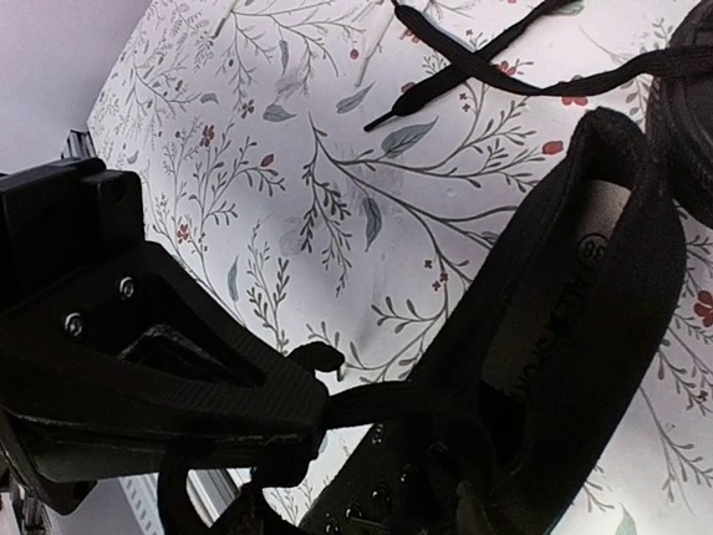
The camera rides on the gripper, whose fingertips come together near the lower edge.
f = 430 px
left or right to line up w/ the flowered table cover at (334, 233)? Left
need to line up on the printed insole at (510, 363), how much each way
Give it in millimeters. Right: 43 mm, up: 22 mm
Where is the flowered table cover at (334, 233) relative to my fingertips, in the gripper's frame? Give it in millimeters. Left: 11 mm, up: 24 mm, forward: 148 mm
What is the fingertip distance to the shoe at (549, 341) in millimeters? 68 mm
